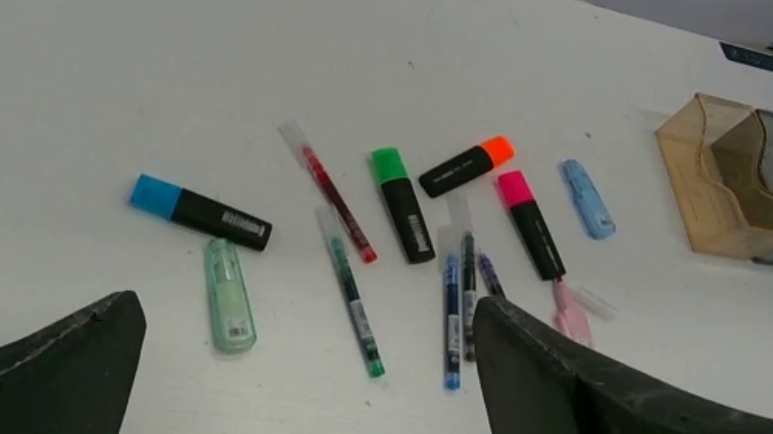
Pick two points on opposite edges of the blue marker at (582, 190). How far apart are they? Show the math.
Real span: about 8.8 cm
Opposite edges: (568, 159), (605, 238)
Span in the image = sqrt((605 - 568)^2 + (238 - 159)^2) = 87 px
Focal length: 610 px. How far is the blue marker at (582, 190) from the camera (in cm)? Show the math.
Depth = focal length * real span / span in the image = 610 * 8.8 / 87 = 61.7 cm
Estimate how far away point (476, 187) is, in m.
0.561
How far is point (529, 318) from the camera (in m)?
0.123
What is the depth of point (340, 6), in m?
0.616
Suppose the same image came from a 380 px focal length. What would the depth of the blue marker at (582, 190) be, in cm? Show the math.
Depth = focal length * real span / span in the image = 380 * 8.8 / 87 = 38.4 cm
